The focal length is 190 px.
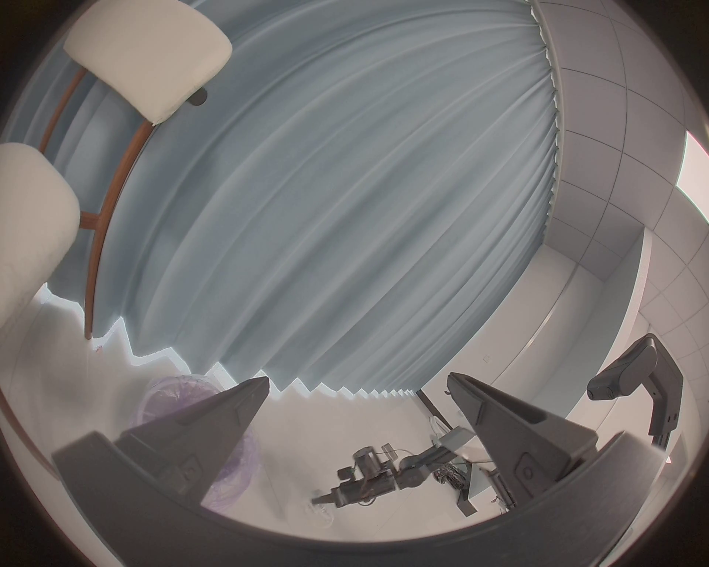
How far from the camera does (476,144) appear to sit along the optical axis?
1.680 ft

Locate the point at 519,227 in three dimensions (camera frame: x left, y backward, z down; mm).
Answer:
(-1253, -1146, -425)

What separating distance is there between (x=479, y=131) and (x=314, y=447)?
1.397 meters

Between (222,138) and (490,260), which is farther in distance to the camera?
(490,260)

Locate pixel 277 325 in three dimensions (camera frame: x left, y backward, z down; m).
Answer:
(0.236, -0.562, 0.129)

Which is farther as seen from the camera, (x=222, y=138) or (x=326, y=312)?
(x=326, y=312)

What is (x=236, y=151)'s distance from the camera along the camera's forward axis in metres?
0.291

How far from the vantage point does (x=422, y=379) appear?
192.2cm

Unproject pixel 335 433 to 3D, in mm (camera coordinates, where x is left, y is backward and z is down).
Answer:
(95, -794, 745)

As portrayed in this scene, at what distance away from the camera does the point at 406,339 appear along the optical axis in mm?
1107

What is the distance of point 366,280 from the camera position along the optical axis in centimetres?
68.8

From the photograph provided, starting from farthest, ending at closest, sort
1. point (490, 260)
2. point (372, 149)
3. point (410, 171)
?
point (490, 260) → point (410, 171) → point (372, 149)

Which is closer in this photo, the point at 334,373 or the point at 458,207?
the point at 458,207

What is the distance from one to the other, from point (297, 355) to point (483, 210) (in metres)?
1.071

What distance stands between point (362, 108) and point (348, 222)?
0.316 metres

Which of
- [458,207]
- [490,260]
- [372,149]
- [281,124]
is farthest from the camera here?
[490,260]

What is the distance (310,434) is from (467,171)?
1292 millimetres

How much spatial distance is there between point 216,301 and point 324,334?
39.4cm

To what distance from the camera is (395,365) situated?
1252 mm

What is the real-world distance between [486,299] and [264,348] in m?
1.787

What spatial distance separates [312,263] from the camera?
54.6 centimetres

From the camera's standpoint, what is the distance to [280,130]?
290 mm

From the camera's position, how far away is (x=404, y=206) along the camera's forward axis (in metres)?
0.530
